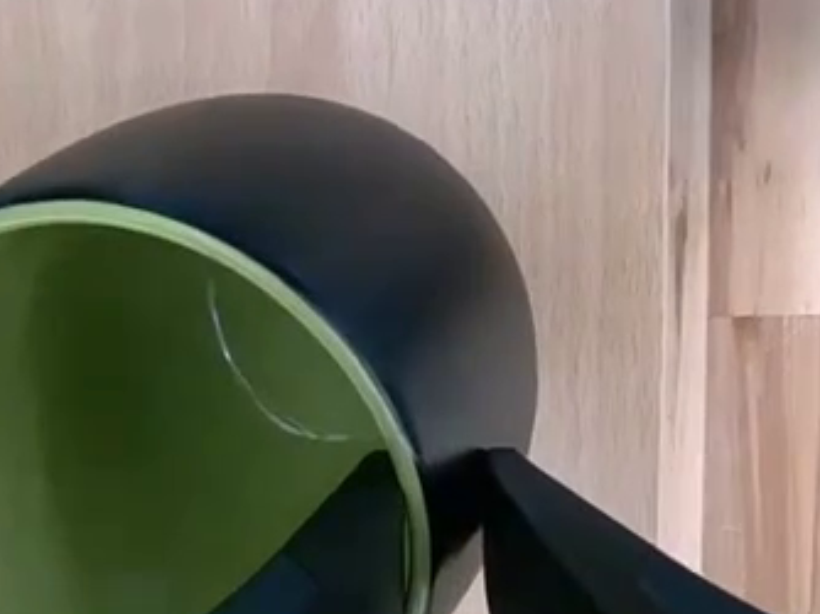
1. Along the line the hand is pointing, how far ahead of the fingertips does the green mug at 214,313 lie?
5.6 cm
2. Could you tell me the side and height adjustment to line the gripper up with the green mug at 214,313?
4.3 cm left; 0.6 cm up
